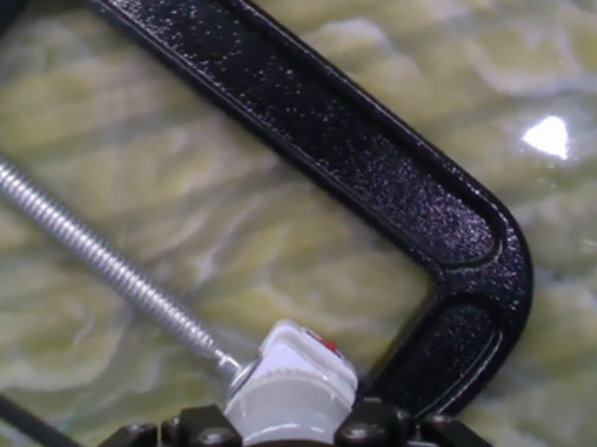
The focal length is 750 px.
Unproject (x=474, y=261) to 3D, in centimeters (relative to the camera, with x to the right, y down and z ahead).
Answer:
(7.5, 1.6, 32.1)

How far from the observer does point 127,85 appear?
0.33 metres

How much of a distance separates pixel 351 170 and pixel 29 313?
15.6cm

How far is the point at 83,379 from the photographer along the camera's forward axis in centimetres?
33.7

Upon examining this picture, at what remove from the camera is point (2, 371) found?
13.25 inches

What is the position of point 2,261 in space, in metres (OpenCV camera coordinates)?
(-0.131, 0.017, 0.335)

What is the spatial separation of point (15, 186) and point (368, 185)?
0.15 m

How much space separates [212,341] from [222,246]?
0.04 meters

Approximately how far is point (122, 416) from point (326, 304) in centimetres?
10.3

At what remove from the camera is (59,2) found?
0.33 m

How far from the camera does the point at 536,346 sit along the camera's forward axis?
336 millimetres

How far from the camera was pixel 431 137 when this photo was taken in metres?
0.33

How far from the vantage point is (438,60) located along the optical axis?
332 mm

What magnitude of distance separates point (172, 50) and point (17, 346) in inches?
5.80

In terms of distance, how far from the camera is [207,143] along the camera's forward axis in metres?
0.33

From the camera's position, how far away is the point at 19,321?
336mm

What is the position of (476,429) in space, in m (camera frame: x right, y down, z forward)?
(0.079, 0.092, 0.337)

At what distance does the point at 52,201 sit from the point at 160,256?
0.169 ft
